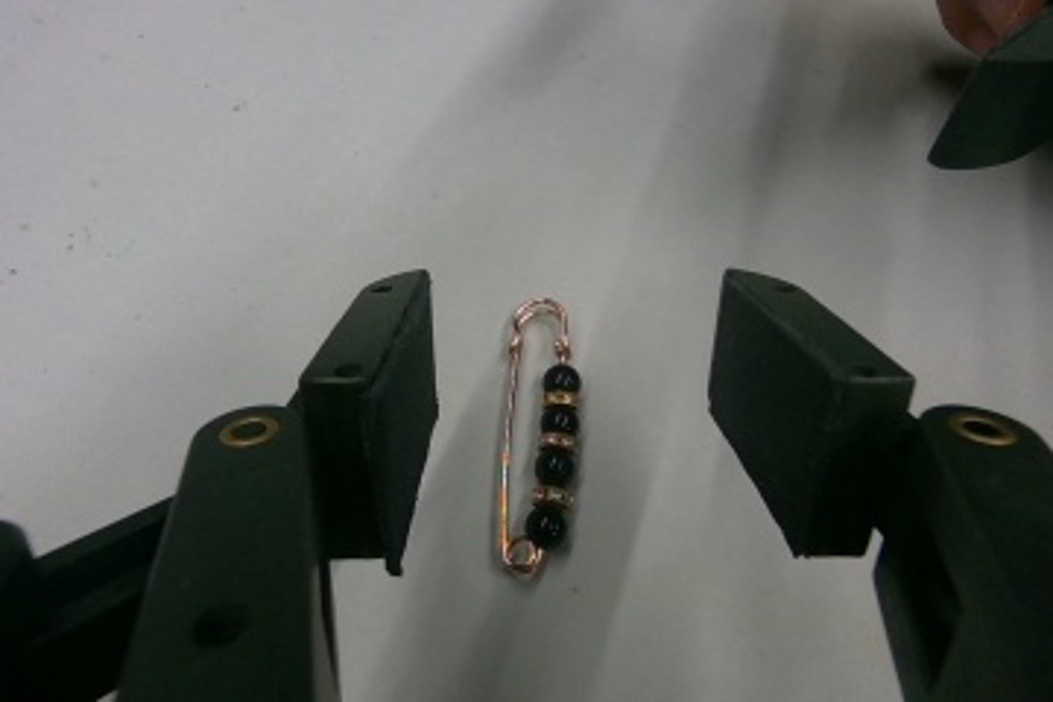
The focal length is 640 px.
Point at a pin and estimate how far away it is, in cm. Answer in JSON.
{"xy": [522, 548], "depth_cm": 11.3}
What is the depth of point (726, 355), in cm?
9.3
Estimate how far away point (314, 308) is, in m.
0.131
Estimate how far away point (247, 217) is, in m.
0.140
